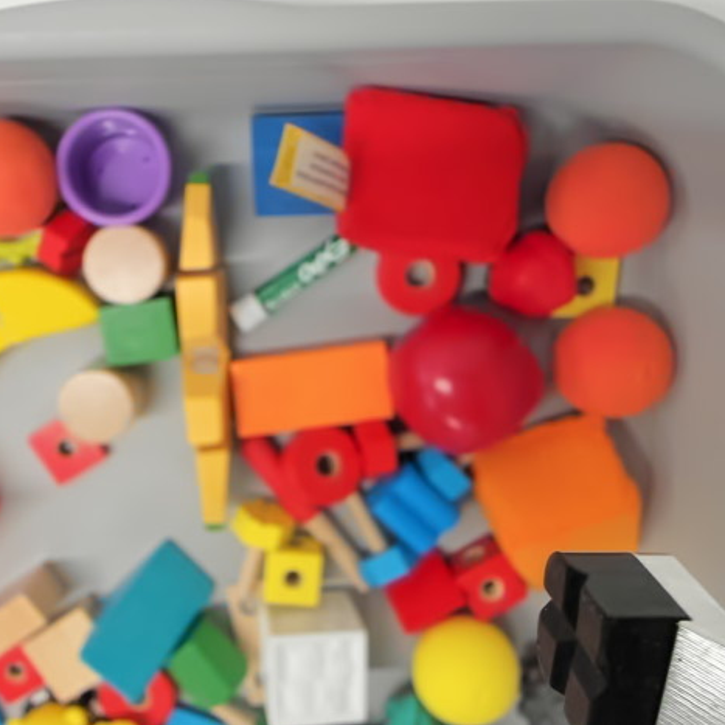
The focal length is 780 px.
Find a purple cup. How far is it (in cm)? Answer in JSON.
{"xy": [115, 165], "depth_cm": 43.9}
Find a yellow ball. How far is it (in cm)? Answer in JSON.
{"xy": [464, 669], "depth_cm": 44.7}
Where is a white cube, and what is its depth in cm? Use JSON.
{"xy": [314, 660], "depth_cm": 44.4}
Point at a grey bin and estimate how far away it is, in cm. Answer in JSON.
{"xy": [224, 59], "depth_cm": 33.9}
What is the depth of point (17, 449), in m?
0.48
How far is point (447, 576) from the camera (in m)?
0.47
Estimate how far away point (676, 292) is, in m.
0.43
